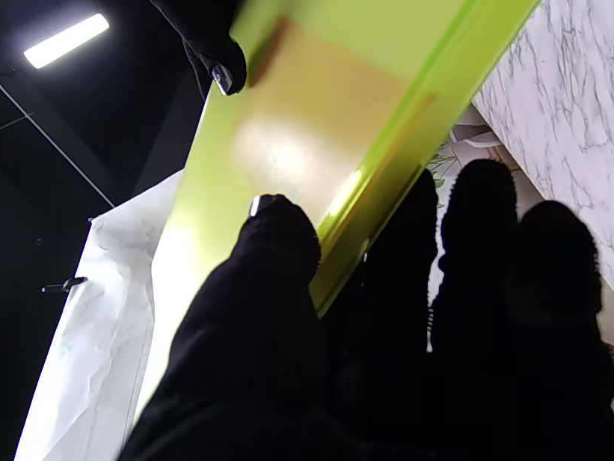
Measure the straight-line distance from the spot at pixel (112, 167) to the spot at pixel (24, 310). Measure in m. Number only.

1.23

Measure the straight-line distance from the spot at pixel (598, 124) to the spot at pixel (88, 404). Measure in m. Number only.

0.94

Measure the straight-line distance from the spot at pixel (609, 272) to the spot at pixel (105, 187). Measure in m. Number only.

3.43

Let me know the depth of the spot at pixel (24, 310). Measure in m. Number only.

2.90

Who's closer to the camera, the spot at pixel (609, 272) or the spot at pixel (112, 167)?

spot at pixel (609, 272)

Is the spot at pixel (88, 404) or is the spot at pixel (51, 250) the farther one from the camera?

spot at pixel (51, 250)

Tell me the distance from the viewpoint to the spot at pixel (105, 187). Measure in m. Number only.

3.31

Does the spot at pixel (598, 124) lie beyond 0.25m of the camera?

yes

